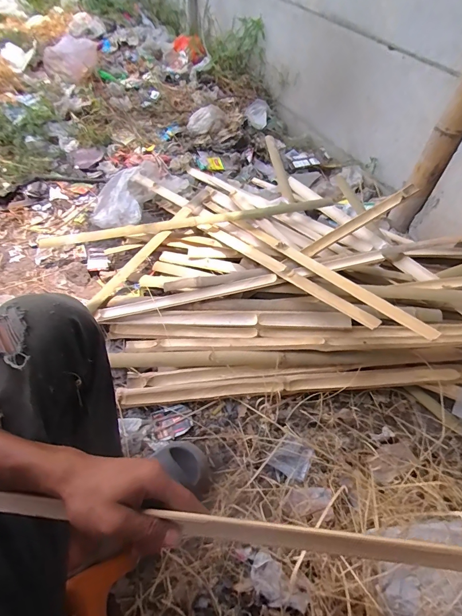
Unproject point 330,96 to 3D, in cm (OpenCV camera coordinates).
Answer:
(44.0, -93.6, 147.9)

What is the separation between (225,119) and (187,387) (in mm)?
1245

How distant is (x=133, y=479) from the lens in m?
0.315

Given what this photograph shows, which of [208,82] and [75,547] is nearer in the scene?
[75,547]

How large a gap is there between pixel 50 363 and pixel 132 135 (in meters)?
1.392

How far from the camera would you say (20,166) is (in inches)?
50.37

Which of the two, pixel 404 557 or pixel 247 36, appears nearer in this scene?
pixel 404 557

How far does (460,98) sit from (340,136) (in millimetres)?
580

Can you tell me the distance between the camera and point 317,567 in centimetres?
59.0

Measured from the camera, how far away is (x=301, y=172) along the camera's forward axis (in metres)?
1.431

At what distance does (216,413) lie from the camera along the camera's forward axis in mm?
806

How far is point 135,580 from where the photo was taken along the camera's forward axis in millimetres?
612

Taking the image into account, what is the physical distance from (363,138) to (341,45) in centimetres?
35.9

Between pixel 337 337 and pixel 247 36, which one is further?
pixel 247 36

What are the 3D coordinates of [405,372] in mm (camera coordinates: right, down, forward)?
(427, 158, 817)

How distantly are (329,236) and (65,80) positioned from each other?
5.243ft

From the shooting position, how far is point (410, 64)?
1074 millimetres

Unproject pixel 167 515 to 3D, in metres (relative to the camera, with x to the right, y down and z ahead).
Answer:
(-0.060, 0.197, 0.318)

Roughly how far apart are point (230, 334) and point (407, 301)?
0.470m

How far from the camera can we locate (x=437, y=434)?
0.778m

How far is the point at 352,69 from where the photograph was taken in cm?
129.5

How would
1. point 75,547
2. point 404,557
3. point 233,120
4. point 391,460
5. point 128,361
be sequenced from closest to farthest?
point 404,557
point 75,547
point 391,460
point 128,361
point 233,120

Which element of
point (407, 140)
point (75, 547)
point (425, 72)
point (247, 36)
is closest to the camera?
point (75, 547)
